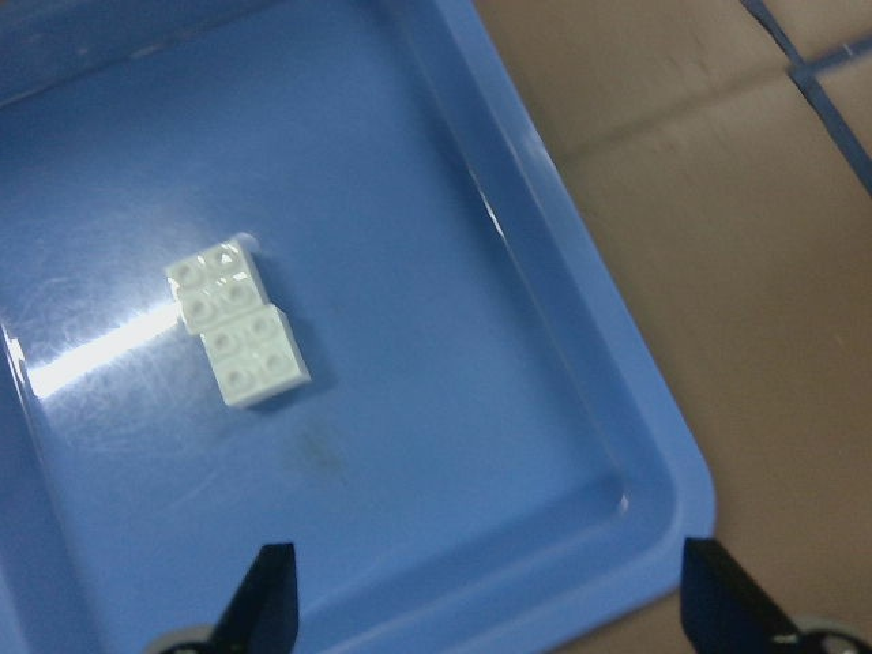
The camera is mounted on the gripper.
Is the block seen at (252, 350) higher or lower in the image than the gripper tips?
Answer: higher
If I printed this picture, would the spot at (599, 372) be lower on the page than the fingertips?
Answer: nope
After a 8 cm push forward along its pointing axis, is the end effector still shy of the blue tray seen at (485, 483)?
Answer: yep
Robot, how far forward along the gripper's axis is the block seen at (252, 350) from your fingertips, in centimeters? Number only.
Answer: 9.7
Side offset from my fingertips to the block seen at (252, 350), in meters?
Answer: 0.086 to the left
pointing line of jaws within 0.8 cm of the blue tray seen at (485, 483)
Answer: nope
